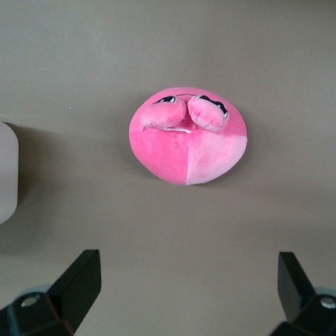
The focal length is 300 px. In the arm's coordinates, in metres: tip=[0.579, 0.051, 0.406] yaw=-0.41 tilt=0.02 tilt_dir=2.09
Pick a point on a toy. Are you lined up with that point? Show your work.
Toy: at (188, 136)
Going straight down, the gripper lands at: (206, 169)
Gap right in the picture ≈ -0.024 m
Gap up in the picture ≈ 0.050 m
Picture right, in the arm's axes = (cos(yaw), sin(yaw)) = (cos(-0.41), sin(-0.41)) = (0.917, -0.399)
Picture up, in the arm's axes = (-sin(yaw), cos(yaw)) = (0.399, 0.917)
Move = gap right · picture right + gap up · picture up = -0.024 · (0.917, -0.399) + 0.050 · (0.399, 0.917) = (-0.002, 0.055) m
Goal = tip + move = (0.579, 0.051) + (-0.002, 0.055) = (0.577, 0.106) m
Length of the move = √((-0.002)² + 0.055²) = 0.055 m
Lined up (within 0.02 m)? 0.055 ≥ 0.02, so no
